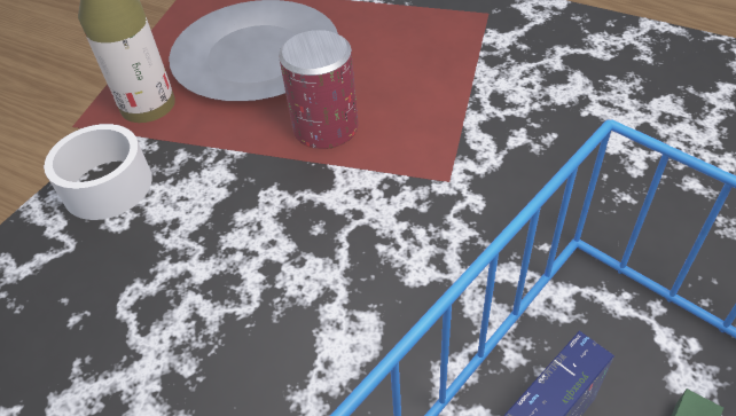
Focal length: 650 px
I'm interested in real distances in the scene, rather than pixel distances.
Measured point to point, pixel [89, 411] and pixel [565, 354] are 0.377 m apart.
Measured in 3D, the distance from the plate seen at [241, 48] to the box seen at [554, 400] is 0.599 m.
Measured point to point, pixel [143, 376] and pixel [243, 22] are 0.508 m apart.
